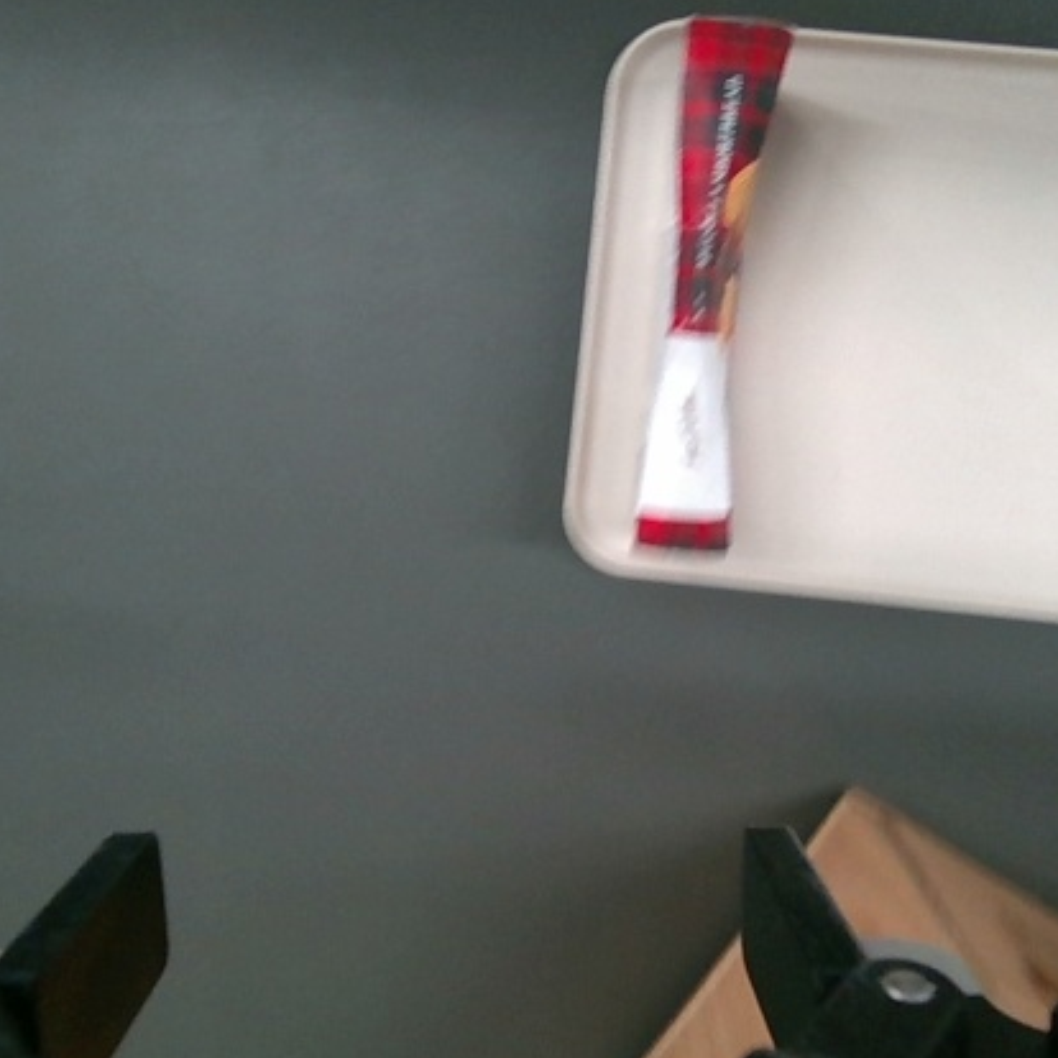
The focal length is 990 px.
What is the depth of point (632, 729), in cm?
53.5
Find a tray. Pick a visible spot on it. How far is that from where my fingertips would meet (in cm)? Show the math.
Where the fingertips would meet: pixel (445, 839), depth: about 16.3 cm
Tray: pixel (1031, 387), depth: about 48.4 cm
Forward = object depth - fingertip depth = 48.4 - 16.3 = 32.1 cm
Right of the fingertips: about 26.3 cm
Down from the fingertips: about -11.9 cm
Distance = sqrt(forward^2 + right^2 + down^2) = sqrt(32.1^2 + 26.3^2 + (-11.9)^2) = 43.2 cm
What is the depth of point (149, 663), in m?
0.550
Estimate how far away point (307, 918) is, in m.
0.573
